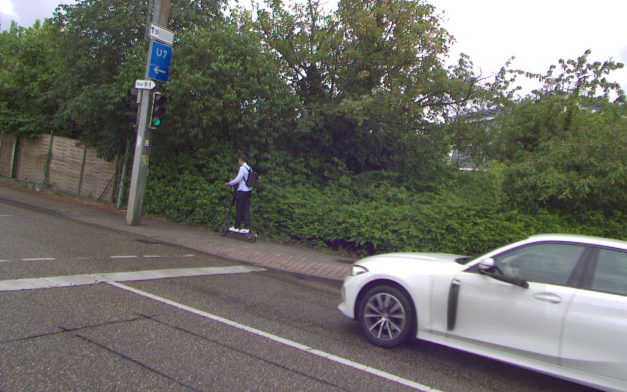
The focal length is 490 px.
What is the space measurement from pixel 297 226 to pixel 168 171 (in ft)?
14.5

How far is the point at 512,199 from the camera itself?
12.2m

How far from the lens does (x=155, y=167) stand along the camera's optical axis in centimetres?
1446

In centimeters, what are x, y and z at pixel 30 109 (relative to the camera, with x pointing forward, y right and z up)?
(1923, -1050, 310)

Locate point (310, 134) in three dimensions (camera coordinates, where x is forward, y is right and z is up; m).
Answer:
(14.74, -0.05, 1.76)

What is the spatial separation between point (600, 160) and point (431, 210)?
4593 mm

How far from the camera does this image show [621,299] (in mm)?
4083

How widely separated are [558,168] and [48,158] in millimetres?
16612

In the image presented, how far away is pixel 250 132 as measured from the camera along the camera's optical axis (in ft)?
43.9

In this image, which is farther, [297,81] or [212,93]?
[297,81]

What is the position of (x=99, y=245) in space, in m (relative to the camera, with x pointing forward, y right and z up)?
(9.55, -3.96, -0.89)

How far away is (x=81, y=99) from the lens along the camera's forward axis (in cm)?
1361

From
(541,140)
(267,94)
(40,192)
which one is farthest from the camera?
(40,192)

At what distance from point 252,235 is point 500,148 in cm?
783

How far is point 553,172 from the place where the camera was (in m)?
11.5

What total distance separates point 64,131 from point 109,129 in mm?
5529

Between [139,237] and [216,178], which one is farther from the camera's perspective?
[216,178]

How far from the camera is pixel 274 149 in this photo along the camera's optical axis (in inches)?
535

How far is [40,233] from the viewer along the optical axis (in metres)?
10.1

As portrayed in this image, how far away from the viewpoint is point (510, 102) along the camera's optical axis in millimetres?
16199

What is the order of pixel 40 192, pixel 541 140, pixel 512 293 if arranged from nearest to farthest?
pixel 512 293 < pixel 541 140 < pixel 40 192

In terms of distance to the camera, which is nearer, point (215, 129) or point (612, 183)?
point (612, 183)

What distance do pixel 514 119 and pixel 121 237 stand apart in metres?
12.0
